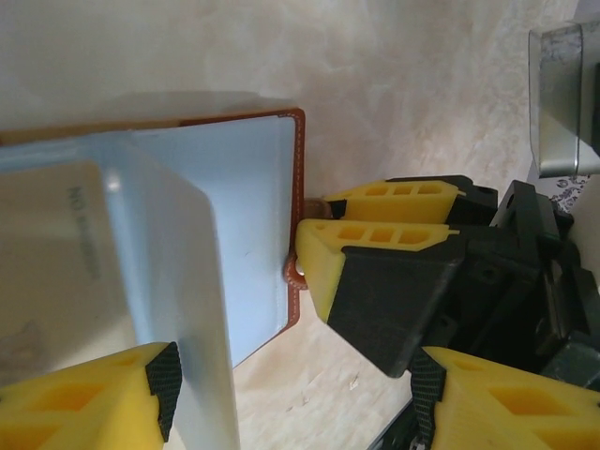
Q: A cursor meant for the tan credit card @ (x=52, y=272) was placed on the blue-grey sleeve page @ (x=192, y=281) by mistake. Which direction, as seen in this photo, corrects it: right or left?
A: left
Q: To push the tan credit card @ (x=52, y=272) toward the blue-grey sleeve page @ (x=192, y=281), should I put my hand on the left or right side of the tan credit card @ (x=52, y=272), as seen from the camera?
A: left
